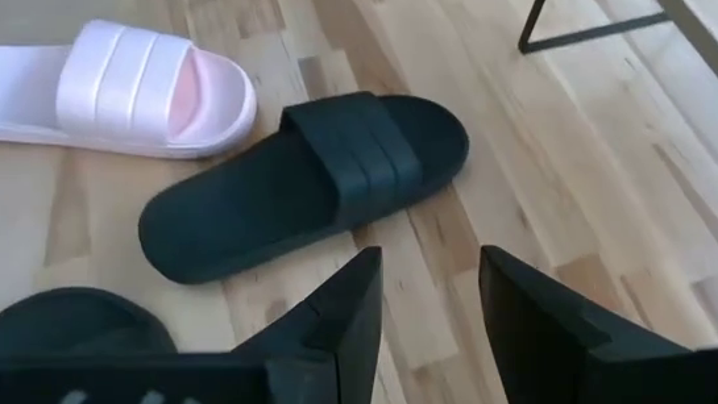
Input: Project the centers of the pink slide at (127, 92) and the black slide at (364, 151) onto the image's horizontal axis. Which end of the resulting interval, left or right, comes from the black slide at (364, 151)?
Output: right
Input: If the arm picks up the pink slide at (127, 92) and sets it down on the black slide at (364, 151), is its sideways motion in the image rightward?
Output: yes
